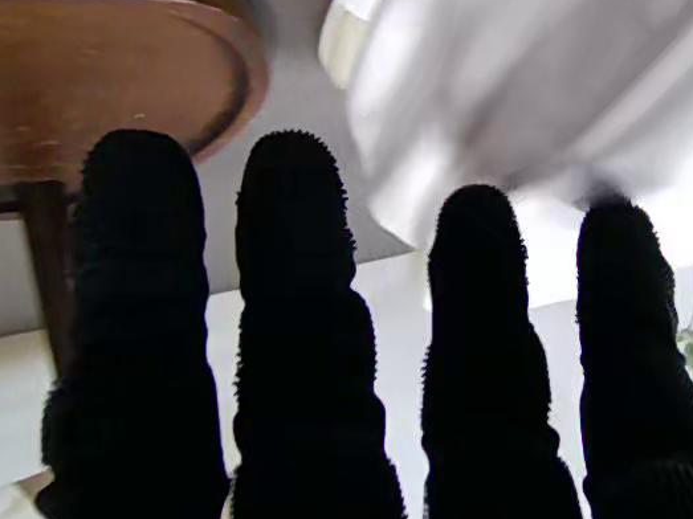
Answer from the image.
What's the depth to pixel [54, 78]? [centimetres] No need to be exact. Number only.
19

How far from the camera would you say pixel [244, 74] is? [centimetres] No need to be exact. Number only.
21

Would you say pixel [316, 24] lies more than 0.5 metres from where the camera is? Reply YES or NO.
NO

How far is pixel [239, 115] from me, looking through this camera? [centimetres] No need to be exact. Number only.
23

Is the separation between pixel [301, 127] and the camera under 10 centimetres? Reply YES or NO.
NO

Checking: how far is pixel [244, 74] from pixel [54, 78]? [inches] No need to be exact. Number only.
2

